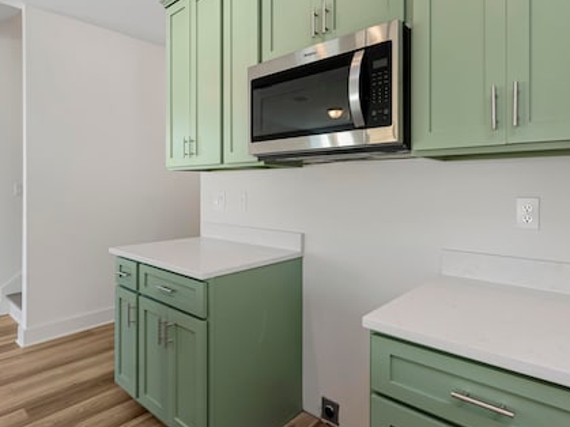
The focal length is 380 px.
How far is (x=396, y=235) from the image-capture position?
1.64m

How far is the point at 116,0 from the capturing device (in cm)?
289

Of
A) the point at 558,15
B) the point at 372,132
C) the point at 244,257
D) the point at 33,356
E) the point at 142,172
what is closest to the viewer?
the point at 558,15

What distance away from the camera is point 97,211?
3.53 metres

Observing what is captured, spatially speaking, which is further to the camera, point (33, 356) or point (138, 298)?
point (33, 356)

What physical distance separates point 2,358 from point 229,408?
7.22ft

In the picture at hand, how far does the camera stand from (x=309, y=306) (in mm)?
2035

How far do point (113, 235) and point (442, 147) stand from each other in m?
3.27

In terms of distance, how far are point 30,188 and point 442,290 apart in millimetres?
3181

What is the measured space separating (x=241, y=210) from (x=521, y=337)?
5.74 feet

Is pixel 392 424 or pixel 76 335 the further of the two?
pixel 76 335

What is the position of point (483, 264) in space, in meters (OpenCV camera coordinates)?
(0.75, 0.19, 1.38)

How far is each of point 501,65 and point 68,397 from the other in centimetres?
278

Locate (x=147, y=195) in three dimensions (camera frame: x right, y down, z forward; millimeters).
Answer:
(-1340, -191, 3867)

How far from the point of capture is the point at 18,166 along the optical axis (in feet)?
12.6

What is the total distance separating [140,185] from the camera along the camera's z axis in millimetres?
3814

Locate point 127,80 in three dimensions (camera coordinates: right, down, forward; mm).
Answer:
(-1461, -1249, 3632)

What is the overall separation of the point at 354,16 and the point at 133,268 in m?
1.64

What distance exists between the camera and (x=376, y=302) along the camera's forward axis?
173cm

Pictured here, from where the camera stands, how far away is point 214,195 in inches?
103

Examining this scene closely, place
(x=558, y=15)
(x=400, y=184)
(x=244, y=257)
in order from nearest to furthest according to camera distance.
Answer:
(x=558, y=15) → (x=400, y=184) → (x=244, y=257)

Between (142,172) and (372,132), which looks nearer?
(372,132)

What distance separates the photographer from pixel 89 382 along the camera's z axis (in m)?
2.58
